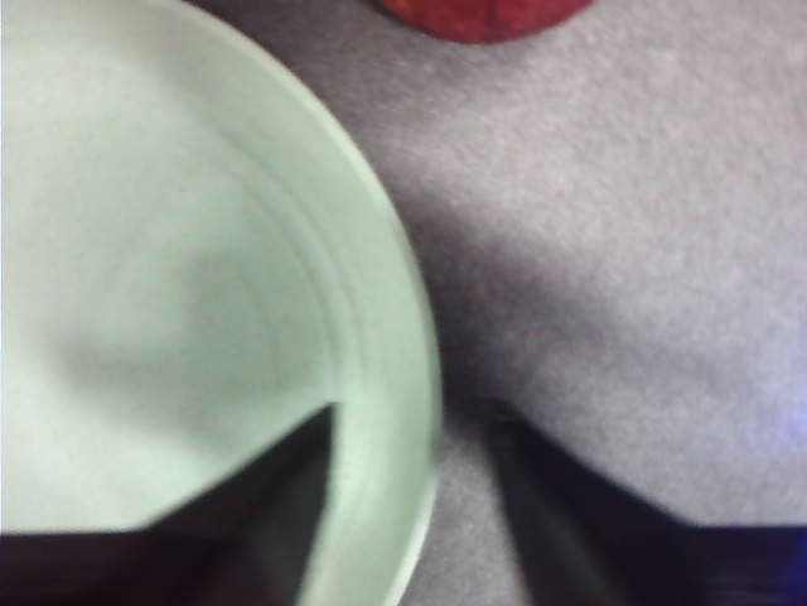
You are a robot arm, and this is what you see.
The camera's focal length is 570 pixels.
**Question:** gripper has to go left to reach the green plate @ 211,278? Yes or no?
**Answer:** yes

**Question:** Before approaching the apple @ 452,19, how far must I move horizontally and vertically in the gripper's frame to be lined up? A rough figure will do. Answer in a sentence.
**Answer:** Move the gripper 0.01 m to the right and 0.09 m up.

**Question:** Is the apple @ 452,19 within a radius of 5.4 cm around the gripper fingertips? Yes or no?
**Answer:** no

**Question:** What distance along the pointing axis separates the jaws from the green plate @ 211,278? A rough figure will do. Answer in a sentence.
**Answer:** Only counting the approach direction, the green plate @ 211,278 is forward of the fingertip plane by 0.03 m.

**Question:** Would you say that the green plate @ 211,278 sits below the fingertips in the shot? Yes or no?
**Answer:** No.

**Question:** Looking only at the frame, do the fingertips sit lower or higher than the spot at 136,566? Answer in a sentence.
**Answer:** In the frame, the fingertips appear higher than the spot at 136,566.

